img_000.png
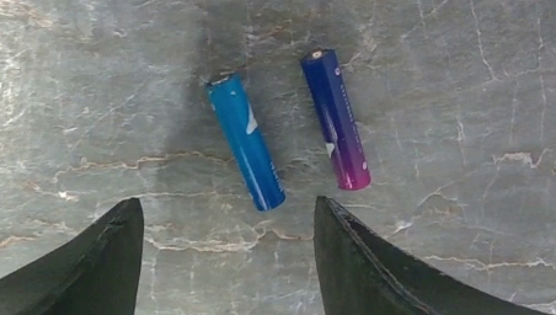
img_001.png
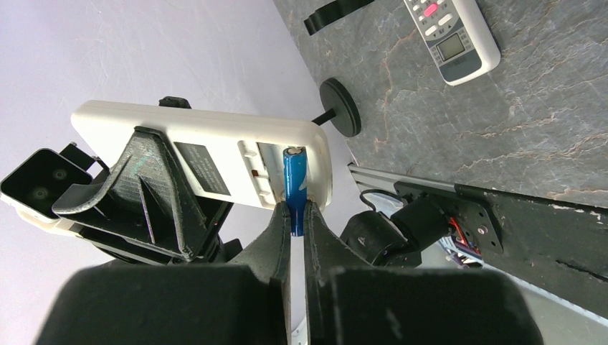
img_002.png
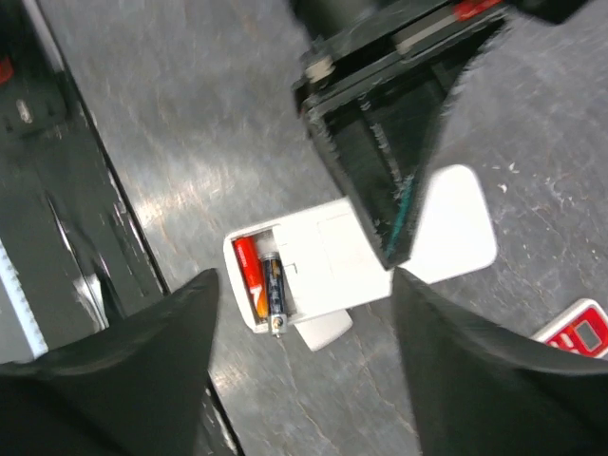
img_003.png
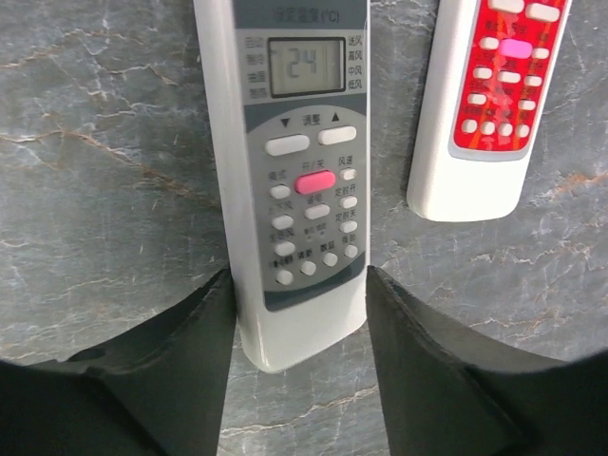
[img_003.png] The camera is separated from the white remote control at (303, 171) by 12.6 cm.
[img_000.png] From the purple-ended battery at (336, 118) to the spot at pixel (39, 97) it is 8.7 cm.
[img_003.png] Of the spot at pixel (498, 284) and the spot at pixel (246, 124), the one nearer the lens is the spot at pixel (246, 124).
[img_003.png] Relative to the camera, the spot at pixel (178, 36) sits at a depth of 12.1 cm.
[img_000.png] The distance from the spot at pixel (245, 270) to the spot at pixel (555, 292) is 11.5 cm.
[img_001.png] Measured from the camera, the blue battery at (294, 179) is 12.5 cm away.
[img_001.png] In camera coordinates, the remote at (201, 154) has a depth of 14.0 cm.
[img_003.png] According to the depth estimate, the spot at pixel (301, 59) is 11.6 cm from the camera.
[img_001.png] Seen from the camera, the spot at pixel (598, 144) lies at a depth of 20.7 cm.
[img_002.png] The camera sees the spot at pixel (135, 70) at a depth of 41.1 cm.
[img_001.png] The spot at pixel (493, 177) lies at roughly 31.3 cm from the camera.
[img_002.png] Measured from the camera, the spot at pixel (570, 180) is 43.5 cm away.
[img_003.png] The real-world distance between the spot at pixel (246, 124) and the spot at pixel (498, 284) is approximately 17.3 cm.
